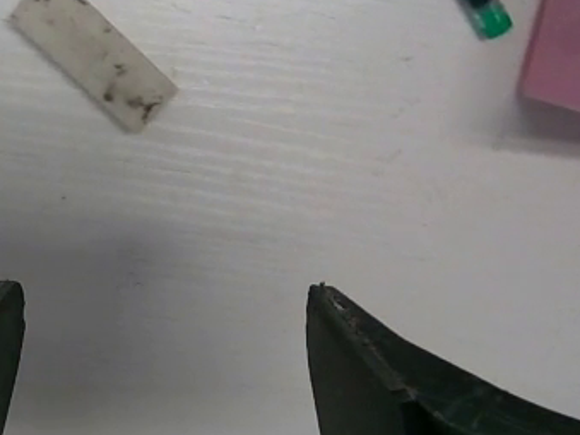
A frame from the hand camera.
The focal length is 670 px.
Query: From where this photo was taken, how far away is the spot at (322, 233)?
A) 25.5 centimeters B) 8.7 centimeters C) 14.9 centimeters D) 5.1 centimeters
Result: A
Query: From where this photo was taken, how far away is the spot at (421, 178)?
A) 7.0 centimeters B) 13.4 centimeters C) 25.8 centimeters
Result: C
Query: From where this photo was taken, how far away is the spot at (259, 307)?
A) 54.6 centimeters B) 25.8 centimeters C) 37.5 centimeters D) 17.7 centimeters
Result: B
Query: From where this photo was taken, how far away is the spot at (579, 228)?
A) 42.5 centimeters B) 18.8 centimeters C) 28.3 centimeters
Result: C
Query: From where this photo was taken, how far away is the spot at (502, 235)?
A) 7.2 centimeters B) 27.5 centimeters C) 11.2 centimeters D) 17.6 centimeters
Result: B
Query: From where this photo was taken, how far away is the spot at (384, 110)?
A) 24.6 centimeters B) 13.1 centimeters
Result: A
